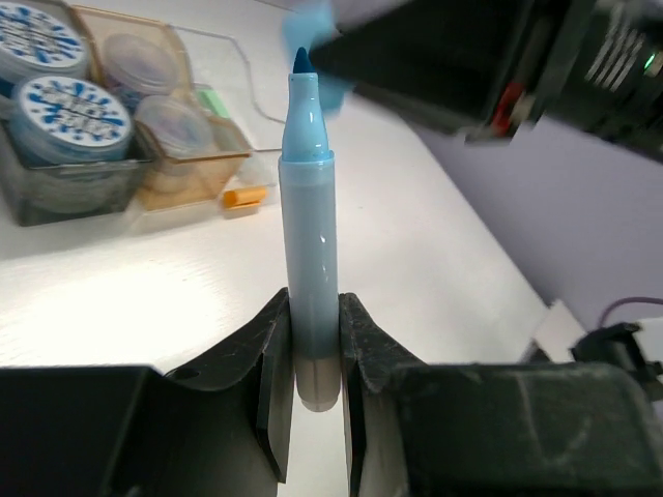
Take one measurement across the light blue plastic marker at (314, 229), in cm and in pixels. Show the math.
Physical span ≈ 1.3 cm
Opposite edges: (284, 230), (334, 229)
Apparent span = √((334 - 284)² + (230 - 229)²) = 50 px
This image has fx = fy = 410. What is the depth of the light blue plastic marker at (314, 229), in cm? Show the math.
Depth = focal length · physical span / apparent span = 410 · 1.3 / 50 = 10.7 cm
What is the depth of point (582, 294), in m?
0.710
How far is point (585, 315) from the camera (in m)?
0.715
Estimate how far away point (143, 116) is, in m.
0.305
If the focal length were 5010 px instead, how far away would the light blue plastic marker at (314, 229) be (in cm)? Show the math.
Depth = focal length · physical span / apparent span = 5010 · 1.3 / 50 = 130.3 cm
